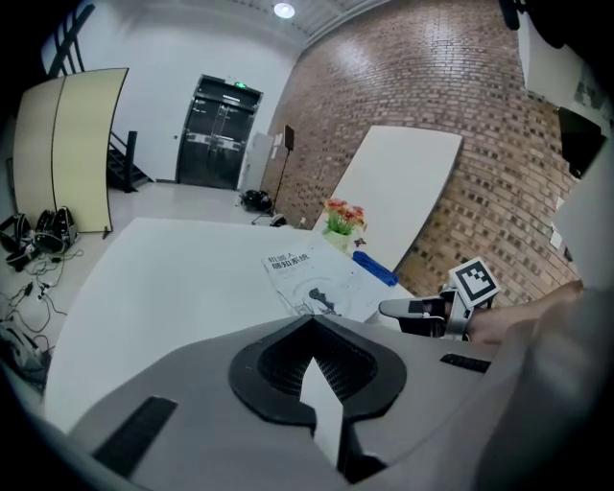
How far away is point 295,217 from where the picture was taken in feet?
7.96

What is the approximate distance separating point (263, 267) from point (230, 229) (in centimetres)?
20.4

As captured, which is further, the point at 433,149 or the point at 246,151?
the point at 246,151

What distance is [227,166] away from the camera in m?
3.93

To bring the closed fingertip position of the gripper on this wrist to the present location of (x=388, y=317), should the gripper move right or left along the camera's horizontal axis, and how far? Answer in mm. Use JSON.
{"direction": "right", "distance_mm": 179}

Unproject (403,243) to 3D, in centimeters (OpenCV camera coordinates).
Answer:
(61.5, -0.5, 86.7)

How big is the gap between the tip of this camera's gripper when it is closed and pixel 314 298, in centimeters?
17.7

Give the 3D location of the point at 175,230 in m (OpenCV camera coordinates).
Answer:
(-0.372, -0.036, 0.313)

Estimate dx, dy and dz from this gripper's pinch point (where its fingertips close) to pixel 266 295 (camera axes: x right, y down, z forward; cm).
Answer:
(-9.1, 4.4, 14.7)

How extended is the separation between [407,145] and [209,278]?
1.49 metres

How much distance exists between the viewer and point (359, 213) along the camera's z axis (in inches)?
19.48

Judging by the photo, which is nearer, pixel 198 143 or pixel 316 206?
pixel 316 206

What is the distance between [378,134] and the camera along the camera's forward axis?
3.736 ft

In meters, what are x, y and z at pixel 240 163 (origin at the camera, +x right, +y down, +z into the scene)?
(-2.272, -2.611, 4.093)

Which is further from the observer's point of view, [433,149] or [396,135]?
[396,135]

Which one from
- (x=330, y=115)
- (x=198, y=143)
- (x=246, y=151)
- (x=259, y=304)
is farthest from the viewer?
(x=246, y=151)

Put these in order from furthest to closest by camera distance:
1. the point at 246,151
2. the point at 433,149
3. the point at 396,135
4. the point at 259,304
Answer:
1. the point at 246,151
2. the point at 396,135
3. the point at 433,149
4. the point at 259,304

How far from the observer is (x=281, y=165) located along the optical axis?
2936mm

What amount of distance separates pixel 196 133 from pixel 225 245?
509.2 cm

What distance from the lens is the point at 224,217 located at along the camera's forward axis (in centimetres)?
237.6

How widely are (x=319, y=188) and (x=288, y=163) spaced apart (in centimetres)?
125.8

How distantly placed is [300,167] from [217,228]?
2.30 m

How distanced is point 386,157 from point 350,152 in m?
0.59

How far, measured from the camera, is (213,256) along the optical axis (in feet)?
0.97

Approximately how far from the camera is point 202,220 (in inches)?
79.53

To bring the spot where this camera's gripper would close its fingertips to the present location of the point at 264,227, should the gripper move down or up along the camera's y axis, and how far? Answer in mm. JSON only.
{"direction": "up", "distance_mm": 114}

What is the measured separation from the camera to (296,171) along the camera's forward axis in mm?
2420
